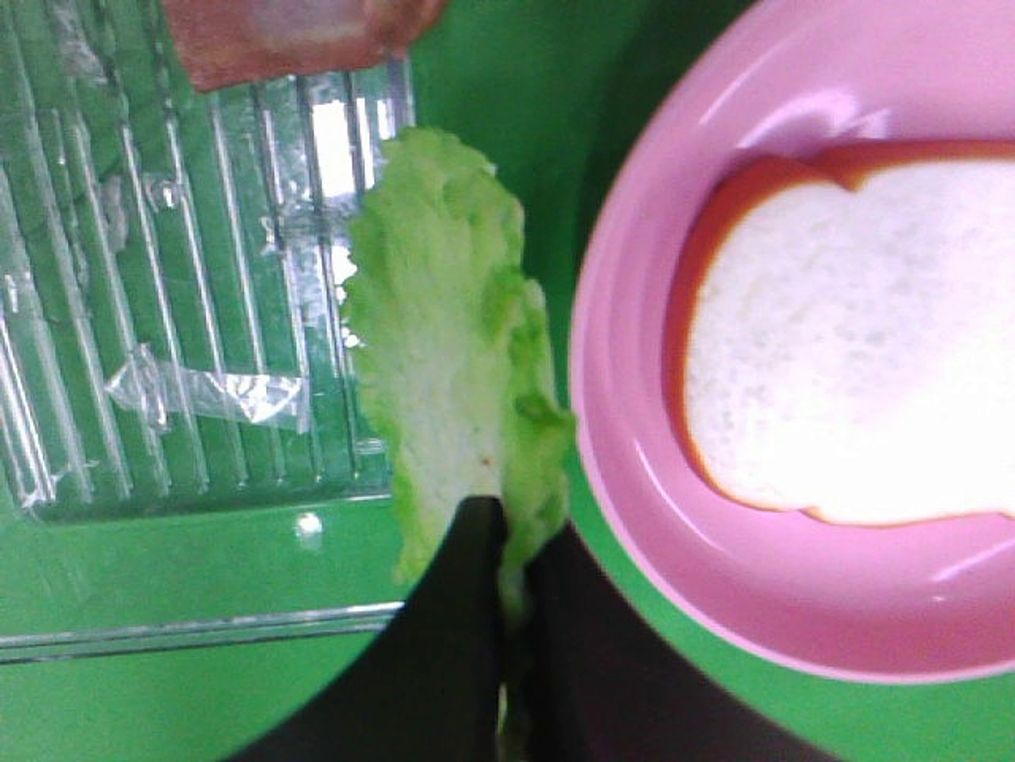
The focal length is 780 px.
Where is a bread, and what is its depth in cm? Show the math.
Pixel: (857, 332)
Edges: (839, 146), (839, 523)
Size in the image = 523 - 146 = 377 px
Actual size ~ 10.0 cm
Depth = focal length * actual size / size in the image = 780 * 10.0 / 377 = 20.7 cm
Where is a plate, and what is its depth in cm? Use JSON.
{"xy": [635, 413], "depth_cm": 21.1}
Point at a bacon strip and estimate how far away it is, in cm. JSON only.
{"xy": [300, 34], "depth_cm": 18.4}
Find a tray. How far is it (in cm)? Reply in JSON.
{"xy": [160, 284], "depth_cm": 20.6}
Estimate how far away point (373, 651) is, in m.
0.077
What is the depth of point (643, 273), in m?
0.201
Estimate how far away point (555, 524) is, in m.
0.103
